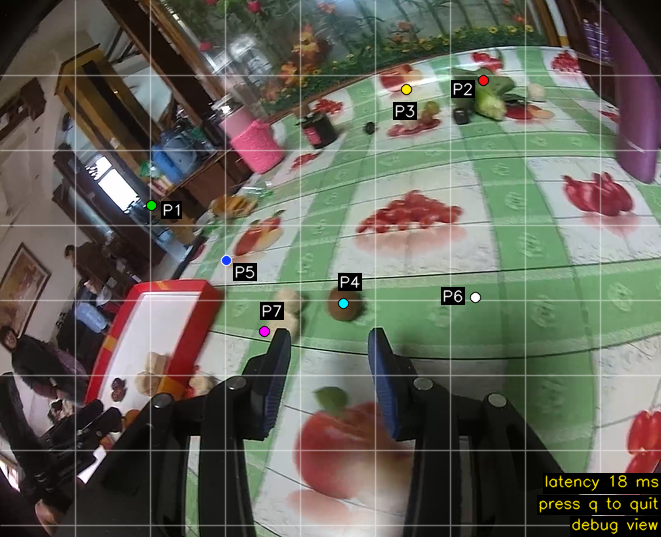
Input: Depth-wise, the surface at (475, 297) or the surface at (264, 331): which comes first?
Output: the surface at (475, 297)
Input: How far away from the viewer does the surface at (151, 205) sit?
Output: Roughly 73.4 inches.
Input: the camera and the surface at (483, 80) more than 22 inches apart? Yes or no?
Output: No.
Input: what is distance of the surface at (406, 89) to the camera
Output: About 15.6 inches from the camera.
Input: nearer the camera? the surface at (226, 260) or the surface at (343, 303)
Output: I'd say the surface at (343, 303).
